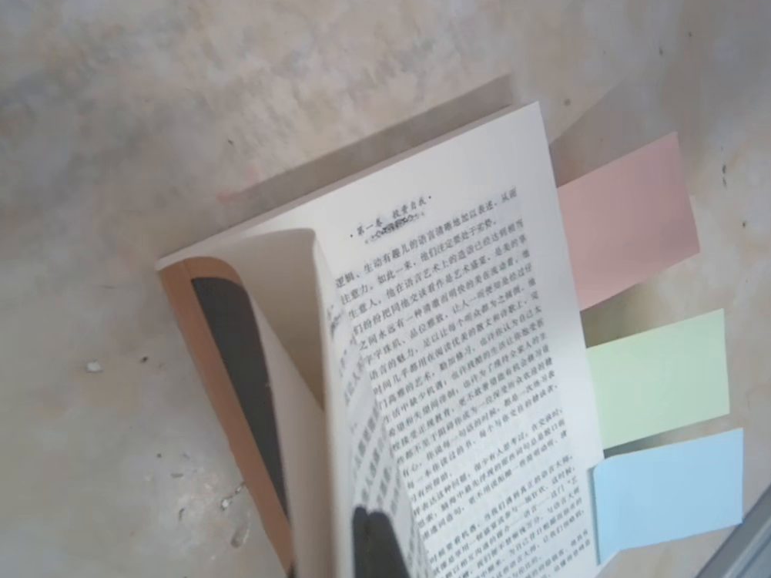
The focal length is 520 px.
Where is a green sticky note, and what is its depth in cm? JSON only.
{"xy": [661, 381], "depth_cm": 25.2}
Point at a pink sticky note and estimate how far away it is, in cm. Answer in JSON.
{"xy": [625, 208], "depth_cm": 22.9}
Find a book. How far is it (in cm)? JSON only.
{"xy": [388, 307], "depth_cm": 18.5}
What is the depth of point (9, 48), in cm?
13.4
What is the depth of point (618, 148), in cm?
22.7
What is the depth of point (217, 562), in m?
0.177
